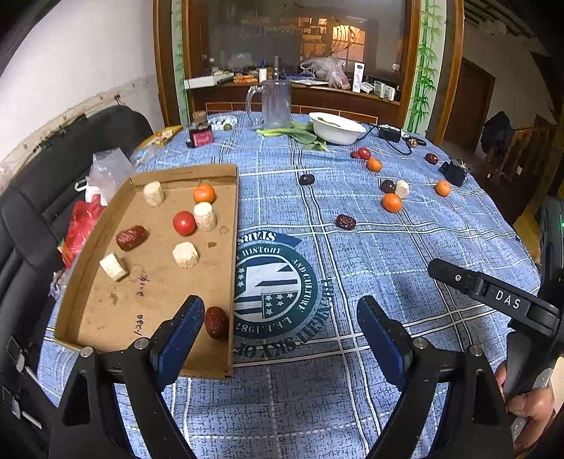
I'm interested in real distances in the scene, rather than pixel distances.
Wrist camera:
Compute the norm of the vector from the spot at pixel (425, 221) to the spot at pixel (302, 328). About 273 millimeters.
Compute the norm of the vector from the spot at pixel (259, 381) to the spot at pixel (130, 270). About 197 millimeters.
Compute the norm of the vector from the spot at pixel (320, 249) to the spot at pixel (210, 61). About 1483 millimeters.
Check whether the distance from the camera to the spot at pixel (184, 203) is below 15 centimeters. No.
